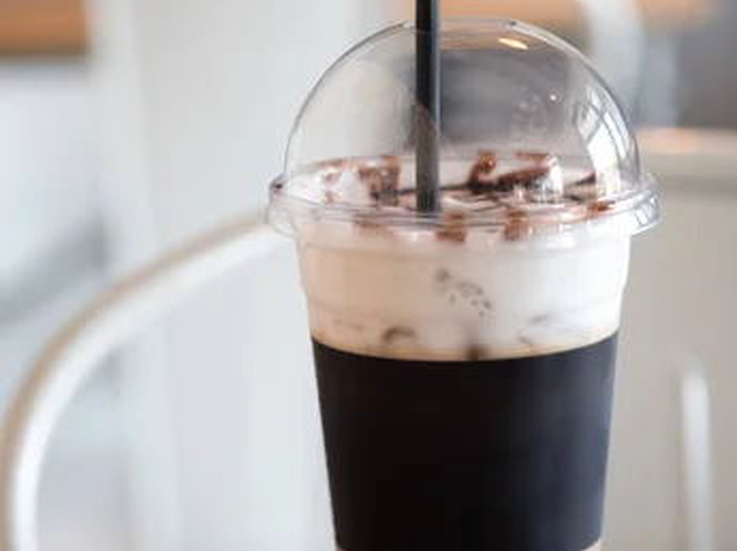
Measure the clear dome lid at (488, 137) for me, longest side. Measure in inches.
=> roughly 3.6 inches
